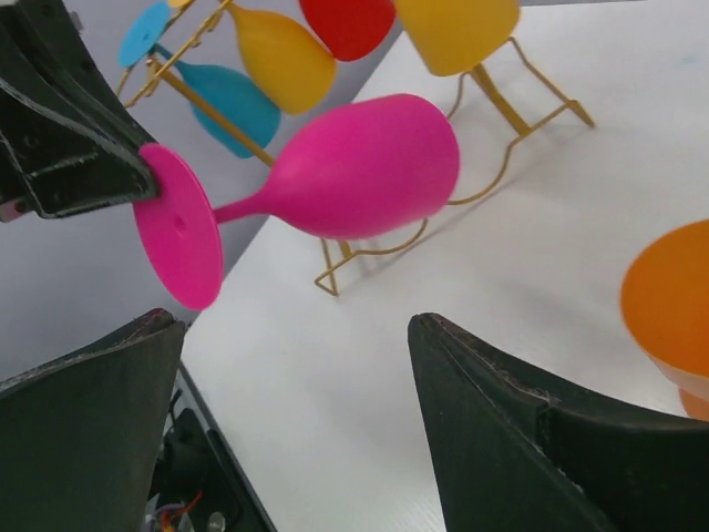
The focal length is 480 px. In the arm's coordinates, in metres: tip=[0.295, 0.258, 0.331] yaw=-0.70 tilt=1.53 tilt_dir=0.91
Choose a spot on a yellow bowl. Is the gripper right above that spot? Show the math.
Yellow bowl: pixel (698, 287)
Spot straight below the gripper: (584, 490)
Offset right in the image ≈ 0.113 m
Offset up in the image ≈ 0.068 m
Image right, in the arm's axes = (cos(yaw), sin(yaw)) = (cos(-0.70), sin(-0.70)) = (0.765, -0.644)
Image up, in the arm's axes = (-sin(yaw), cos(yaw)) = (0.644, 0.765)
Move = offset right * image right + offset up * image up = 0.113 * (0.765, -0.644) + 0.068 * (0.644, 0.765) = (0.130, -0.021) m
New position = tip + move = (0.295, 0.258) + (0.130, -0.021) = (0.425, 0.237) m
Distance to move = sqrt(0.130^2 + (-0.021)^2) = 0.132 m
Lined up (within 0.02 m)? 0.132 >= 0.02, so no
